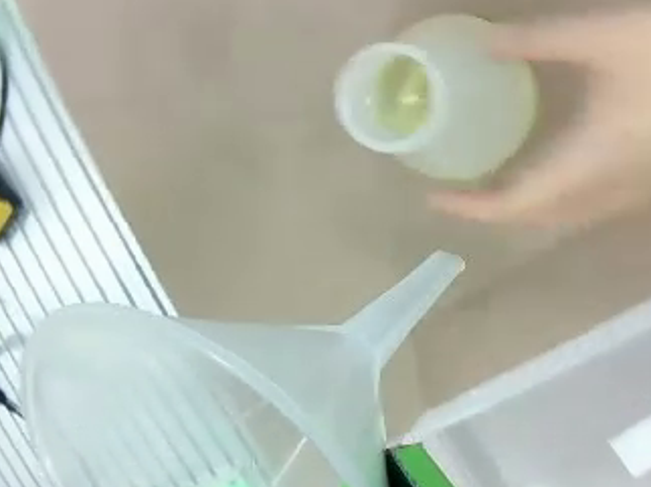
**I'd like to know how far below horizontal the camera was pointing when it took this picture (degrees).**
67

